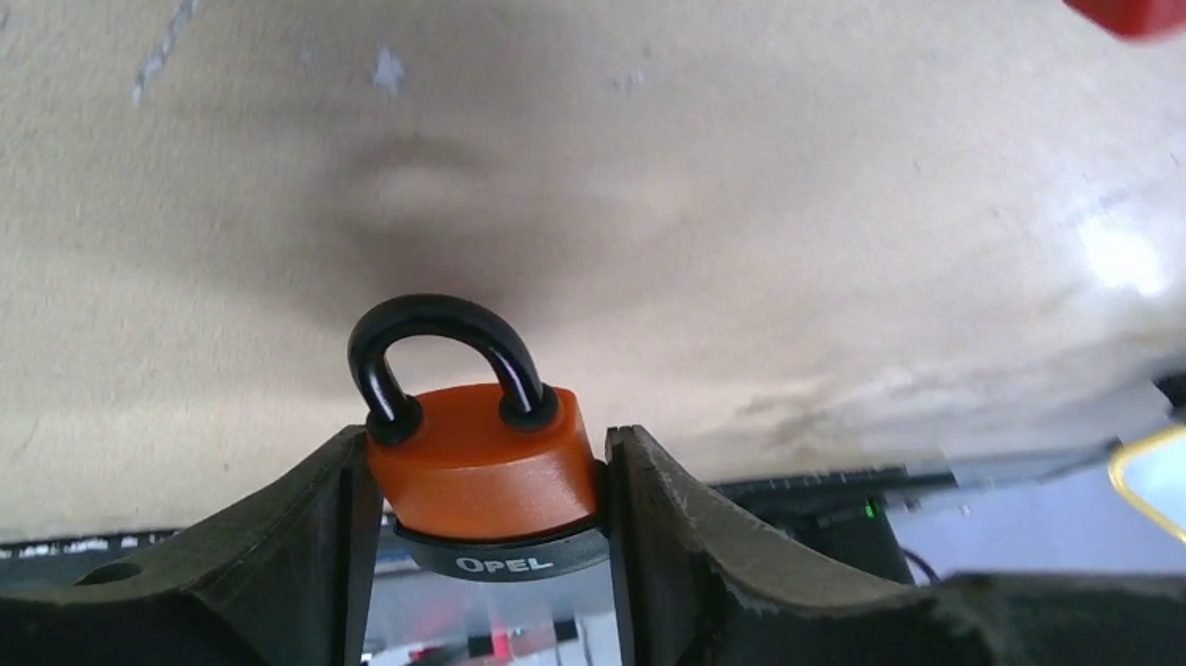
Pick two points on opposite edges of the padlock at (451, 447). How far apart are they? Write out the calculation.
True span ≈ 3.8 cm
Edge pixels: (375, 477), (575, 399)
Span in the image = √((575 - 375)² + (477 - 399)²) = 215 px
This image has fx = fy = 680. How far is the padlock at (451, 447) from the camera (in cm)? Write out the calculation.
Distance from the camera = focal length · true span / span in the image = 680 · 3.8 / 215 = 12.0 cm
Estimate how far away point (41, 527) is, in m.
0.23
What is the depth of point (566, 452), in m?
0.12
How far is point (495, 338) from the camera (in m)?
0.11
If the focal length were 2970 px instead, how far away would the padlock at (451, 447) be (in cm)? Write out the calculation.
Distance from the camera = focal length · true span / span in the image = 2970 · 3.8 / 215 = 52.5 cm
